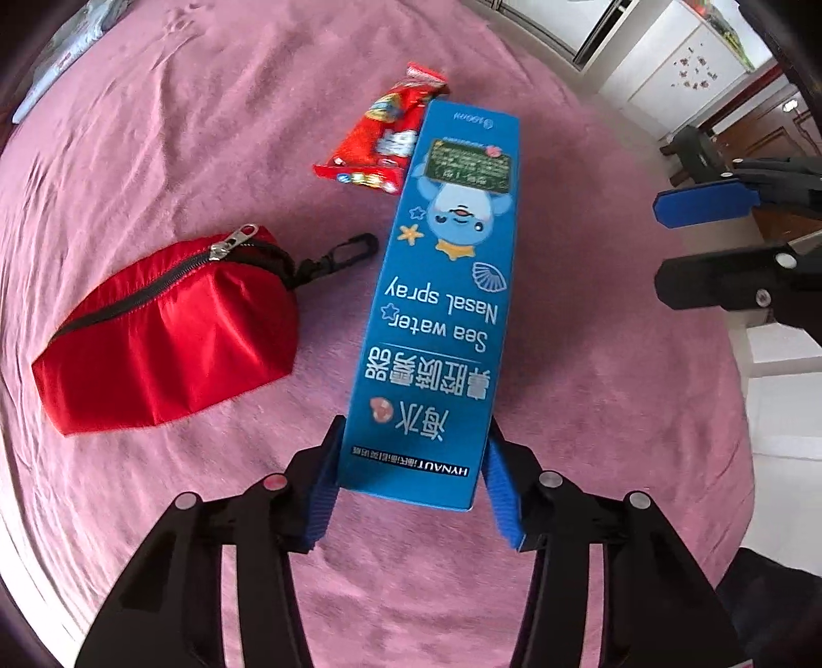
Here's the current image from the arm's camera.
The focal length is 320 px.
Let's figure out how wide the blue nasal spray box @ (442,288) is. Give it in cm.
4.5
Which has the lower depth value, the red snack wrapper @ (383,136) or the red zip pouch @ (165,334)?
red zip pouch
How far does the camera sit from the blue nasal spray box @ (442,288)? Give it in cm.
10.4
